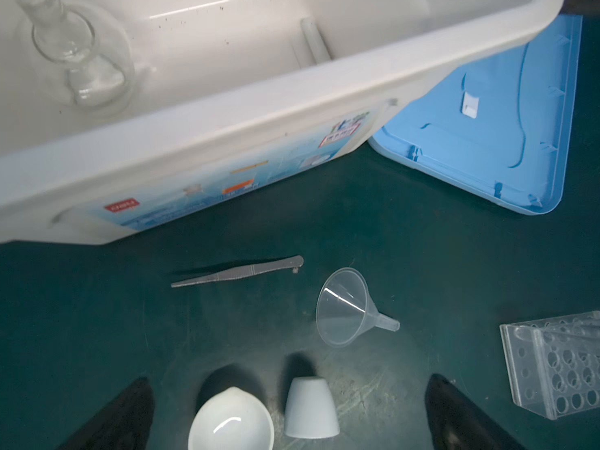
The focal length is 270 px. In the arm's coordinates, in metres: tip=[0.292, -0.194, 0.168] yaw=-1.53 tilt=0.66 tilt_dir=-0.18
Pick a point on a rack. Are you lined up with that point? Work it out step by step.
Rack: at (577, 376)
Spot straight below the gripper: (255, 324)
Offset right in the picture ≈ 0.305 m
Offset up in the picture ≈ -0.047 m
Picture right, in the arm's axes = (cos(yaw), sin(yaw)) = (cos(-1.53), sin(-1.53)) = (0.041, -0.999)
Picture up, in the arm's axes = (-sin(yaw), cos(yaw)) = (0.999, 0.041)
Move = offset right · picture right + offset up · picture up = 0.305 · (0.041, -0.999) + (-0.047) · (0.999, 0.041) = (-0.034, -0.307) m
New position = tip + move = (0.292, -0.194) + (-0.034, -0.307) = (0.258, -0.501) m
Length of the move = √((-0.034)² + (-0.307)²) = 0.309 m
Lined up (within 0.02 m)? 0.309 ≥ 0.02, so no
